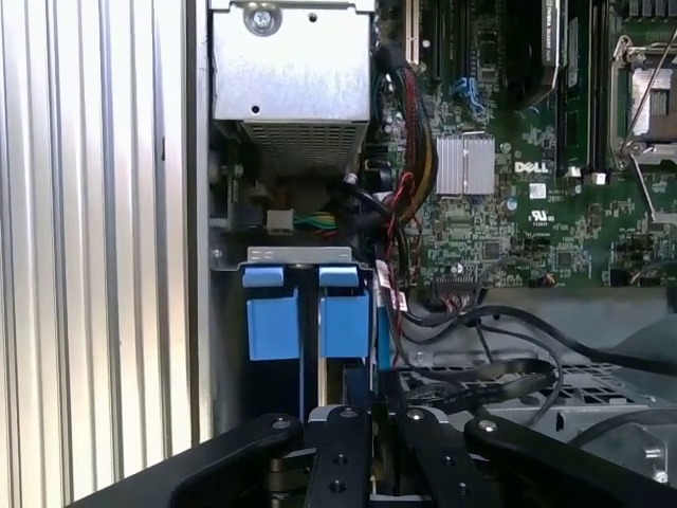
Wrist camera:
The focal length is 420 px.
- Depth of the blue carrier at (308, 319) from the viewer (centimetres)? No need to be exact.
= 19
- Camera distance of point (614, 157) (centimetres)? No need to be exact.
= 32
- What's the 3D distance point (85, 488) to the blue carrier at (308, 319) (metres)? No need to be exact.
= 0.27
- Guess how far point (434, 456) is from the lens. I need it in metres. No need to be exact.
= 0.09
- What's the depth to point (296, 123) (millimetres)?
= 168
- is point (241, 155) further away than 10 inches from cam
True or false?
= false
